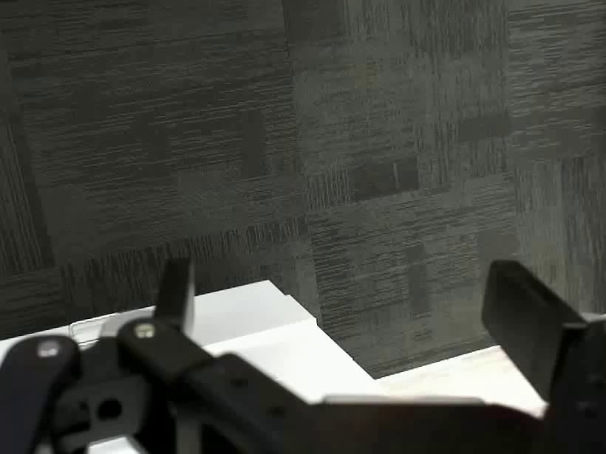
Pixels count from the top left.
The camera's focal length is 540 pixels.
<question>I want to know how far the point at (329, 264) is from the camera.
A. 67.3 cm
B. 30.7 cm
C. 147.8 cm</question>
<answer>C</answer>
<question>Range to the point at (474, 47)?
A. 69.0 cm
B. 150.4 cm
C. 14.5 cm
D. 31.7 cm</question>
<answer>B</answer>
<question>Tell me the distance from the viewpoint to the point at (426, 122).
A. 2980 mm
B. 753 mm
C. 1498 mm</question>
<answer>C</answer>
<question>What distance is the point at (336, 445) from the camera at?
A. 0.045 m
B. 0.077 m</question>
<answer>B</answer>
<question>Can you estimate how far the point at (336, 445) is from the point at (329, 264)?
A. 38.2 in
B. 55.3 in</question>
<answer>B</answer>
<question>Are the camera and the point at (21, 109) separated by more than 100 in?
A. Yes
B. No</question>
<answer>B</answer>
